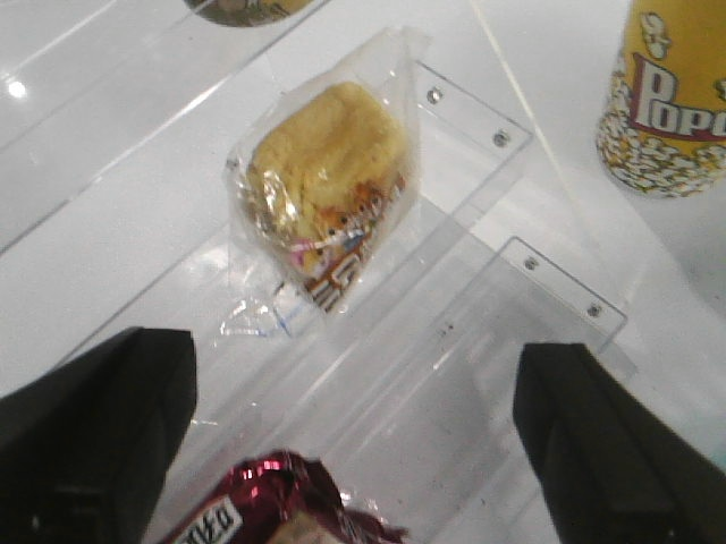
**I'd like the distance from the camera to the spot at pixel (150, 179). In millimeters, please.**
around 438 mm

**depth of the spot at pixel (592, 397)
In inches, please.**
around 3.6 in

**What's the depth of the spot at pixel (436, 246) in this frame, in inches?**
around 15.1 in

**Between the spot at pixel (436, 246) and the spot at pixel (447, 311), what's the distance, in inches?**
around 1.9 in

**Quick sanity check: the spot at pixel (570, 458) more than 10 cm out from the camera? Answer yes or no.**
no

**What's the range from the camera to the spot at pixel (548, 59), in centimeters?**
around 45.1 cm

